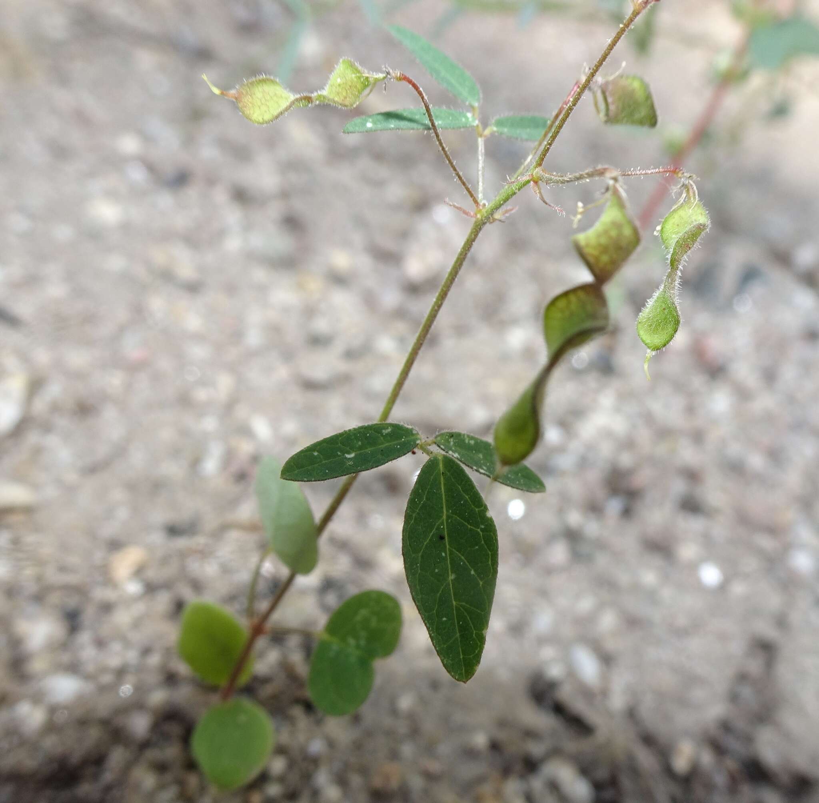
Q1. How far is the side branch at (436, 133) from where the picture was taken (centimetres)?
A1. roughly 10.5cm

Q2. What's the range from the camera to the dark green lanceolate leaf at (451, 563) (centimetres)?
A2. roughly 10.4cm

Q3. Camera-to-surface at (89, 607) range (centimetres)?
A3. roughly 14.8cm

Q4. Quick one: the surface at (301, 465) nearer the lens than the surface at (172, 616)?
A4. yes

